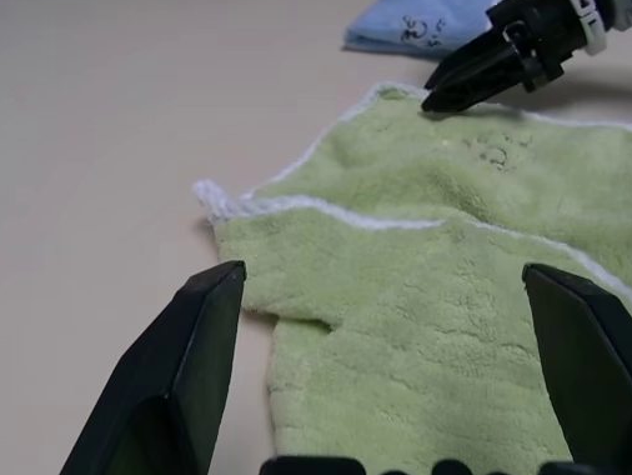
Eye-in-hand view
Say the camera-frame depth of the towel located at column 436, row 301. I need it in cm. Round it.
Looks like 22 centimetres.
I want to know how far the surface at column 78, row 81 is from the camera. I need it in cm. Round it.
Somewhere near 51 centimetres.
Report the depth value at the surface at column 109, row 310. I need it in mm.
The surface at column 109, row 310 sits about 263 millimetres away.
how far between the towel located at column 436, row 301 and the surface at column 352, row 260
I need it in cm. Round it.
Roughly 5 centimetres in a straight line.
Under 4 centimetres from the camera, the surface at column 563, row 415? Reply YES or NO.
NO.
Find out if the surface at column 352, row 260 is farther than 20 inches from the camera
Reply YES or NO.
NO.
